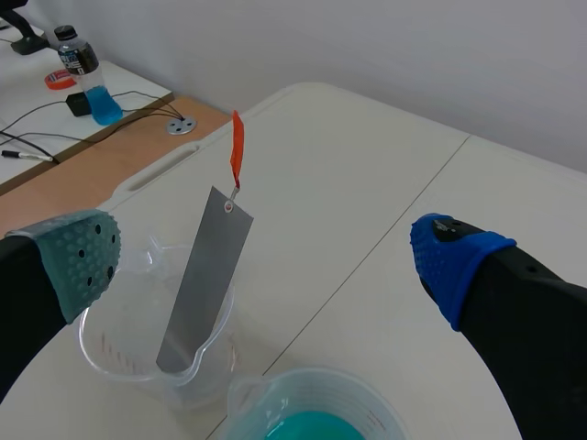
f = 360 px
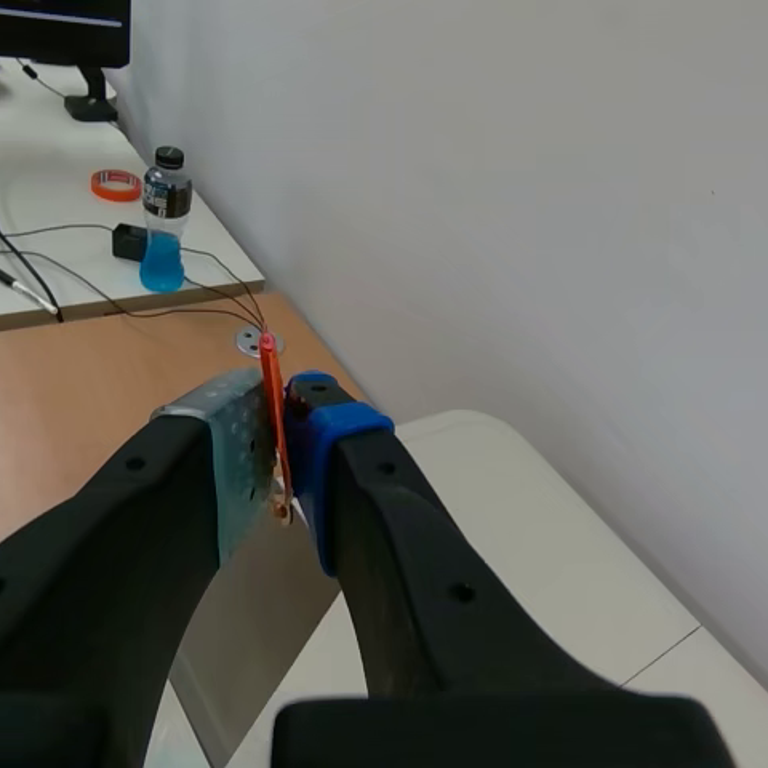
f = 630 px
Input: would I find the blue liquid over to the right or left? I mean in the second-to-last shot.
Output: Left
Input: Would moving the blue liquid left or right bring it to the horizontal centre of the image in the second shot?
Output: Right
